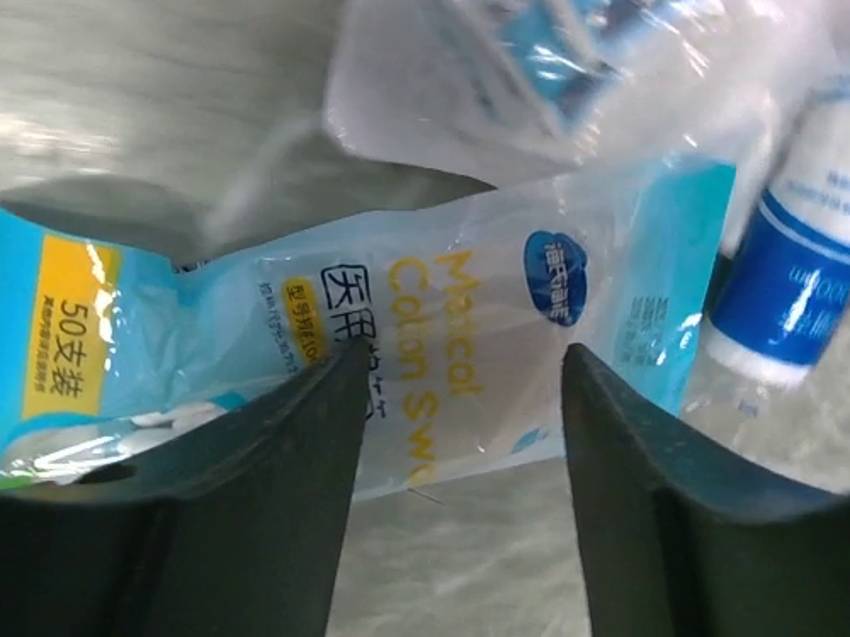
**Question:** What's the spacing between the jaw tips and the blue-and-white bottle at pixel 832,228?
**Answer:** Approx. 0.09 meters

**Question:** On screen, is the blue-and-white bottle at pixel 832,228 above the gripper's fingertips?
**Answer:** Yes

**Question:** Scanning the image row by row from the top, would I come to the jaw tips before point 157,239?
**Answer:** No

